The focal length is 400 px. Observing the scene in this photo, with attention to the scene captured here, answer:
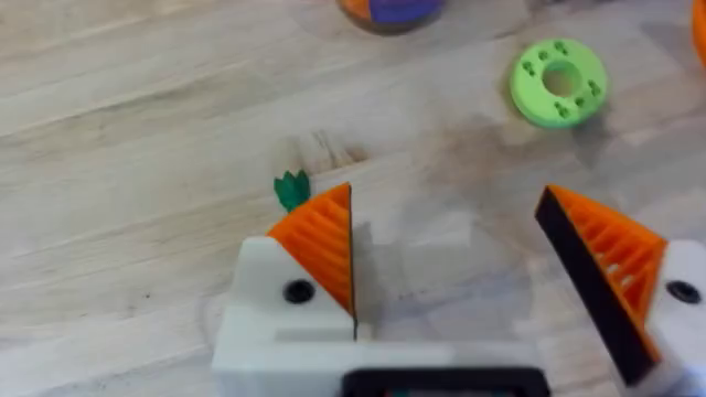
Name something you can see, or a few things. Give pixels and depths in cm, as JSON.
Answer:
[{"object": "table", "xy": [131, 131], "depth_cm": 46.3}, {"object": "vegetable", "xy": [291, 190], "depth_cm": 42.1}]

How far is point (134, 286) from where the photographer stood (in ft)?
1.342

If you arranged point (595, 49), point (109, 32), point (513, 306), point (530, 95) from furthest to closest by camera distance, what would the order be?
point (109, 32) → point (595, 49) → point (530, 95) → point (513, 306)

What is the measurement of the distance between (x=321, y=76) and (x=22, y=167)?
1.171ft

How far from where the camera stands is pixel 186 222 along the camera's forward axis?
0.425 metres

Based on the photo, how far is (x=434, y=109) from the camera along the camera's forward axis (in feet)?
1.468

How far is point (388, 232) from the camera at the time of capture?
409 mm

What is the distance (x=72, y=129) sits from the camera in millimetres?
469

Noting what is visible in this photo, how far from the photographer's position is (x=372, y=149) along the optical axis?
0.437 m

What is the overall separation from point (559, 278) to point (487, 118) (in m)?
0.181

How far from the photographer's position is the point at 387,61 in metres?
0.470

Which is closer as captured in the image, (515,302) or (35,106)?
(515,302)

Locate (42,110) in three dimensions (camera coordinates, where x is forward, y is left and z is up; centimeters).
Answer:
(48.0, 36.7, 11.0)

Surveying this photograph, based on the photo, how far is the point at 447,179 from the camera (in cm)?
42.2

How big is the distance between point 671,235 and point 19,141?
711mm

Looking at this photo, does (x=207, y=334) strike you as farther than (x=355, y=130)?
No

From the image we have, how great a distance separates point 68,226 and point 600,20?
64.3 cm

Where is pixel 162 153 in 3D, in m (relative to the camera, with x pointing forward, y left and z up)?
(0.452, 0.210, 0.055)
